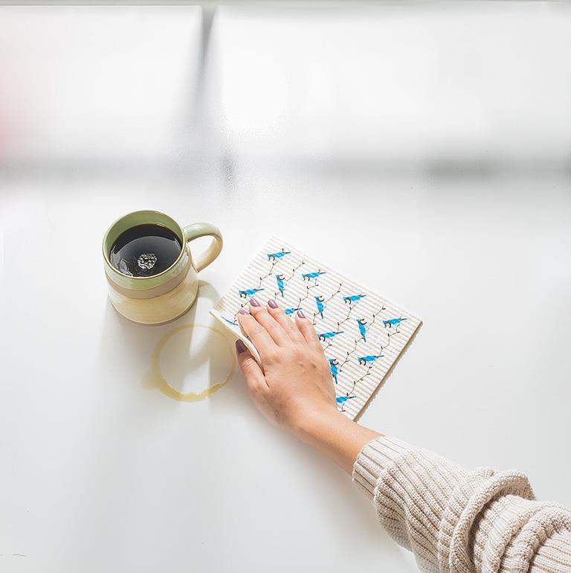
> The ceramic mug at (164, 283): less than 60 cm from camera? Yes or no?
No.
